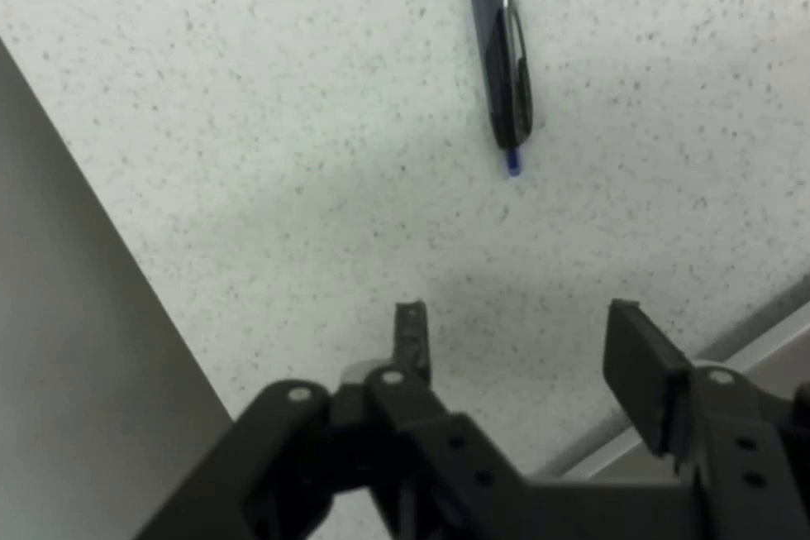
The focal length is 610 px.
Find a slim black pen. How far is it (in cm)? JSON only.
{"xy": [497, 21], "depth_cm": 18.6}
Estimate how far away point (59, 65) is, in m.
0.205
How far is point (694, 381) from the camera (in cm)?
12.3
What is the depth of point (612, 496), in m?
0.093
